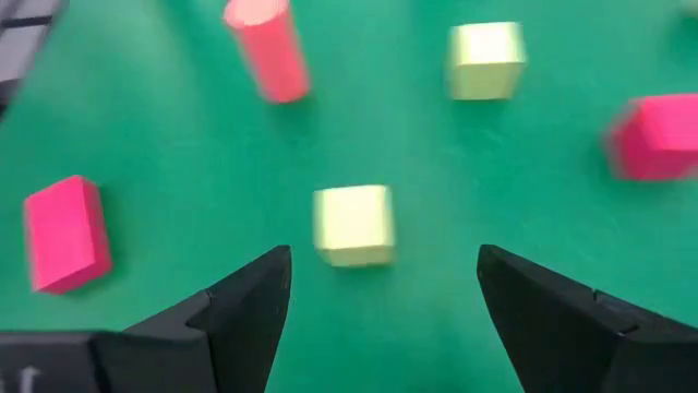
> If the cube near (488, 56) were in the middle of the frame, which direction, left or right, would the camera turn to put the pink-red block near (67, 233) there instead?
left
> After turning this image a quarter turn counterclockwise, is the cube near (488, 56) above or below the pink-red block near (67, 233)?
above
